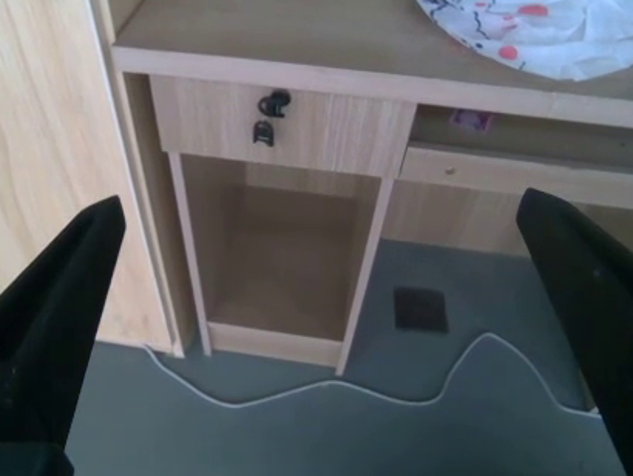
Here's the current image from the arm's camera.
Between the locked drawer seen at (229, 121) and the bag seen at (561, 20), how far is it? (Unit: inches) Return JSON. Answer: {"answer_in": 13.7}
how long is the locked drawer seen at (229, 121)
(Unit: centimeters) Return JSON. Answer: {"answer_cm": 28.3}
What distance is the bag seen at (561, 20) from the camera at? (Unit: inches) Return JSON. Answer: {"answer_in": 19.6}
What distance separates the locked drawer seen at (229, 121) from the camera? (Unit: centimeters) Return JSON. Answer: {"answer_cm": 57.8}
